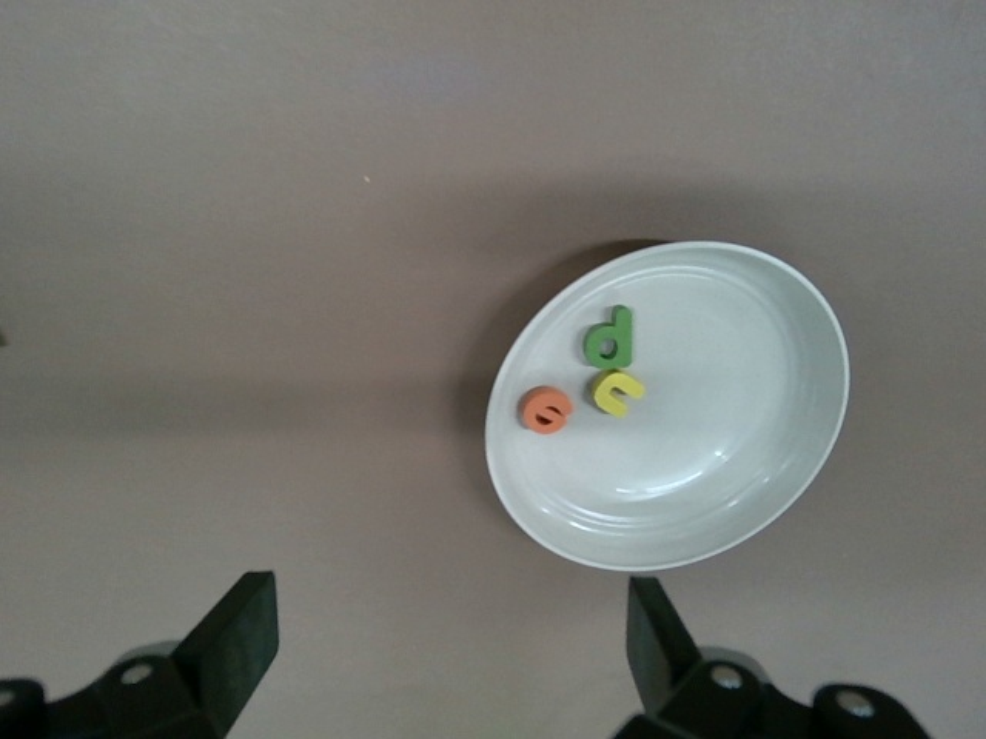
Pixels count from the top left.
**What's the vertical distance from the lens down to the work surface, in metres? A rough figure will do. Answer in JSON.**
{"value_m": 0.29}

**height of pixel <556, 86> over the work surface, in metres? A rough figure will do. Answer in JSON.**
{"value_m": 0.00}

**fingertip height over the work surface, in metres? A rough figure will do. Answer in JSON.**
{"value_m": 0.17}

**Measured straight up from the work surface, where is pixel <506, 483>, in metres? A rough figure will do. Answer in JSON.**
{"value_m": 0.02}

